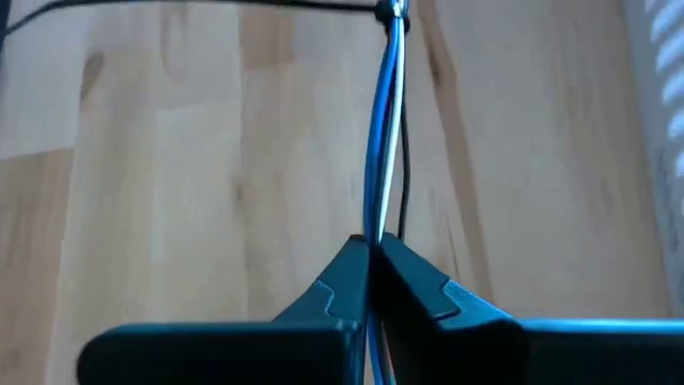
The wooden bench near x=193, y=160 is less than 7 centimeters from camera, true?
No
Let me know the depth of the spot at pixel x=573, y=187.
13.3 centimeters
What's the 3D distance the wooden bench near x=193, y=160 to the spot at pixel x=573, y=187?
16.0 centimeters
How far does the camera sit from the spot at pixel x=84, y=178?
16.6 centimeters
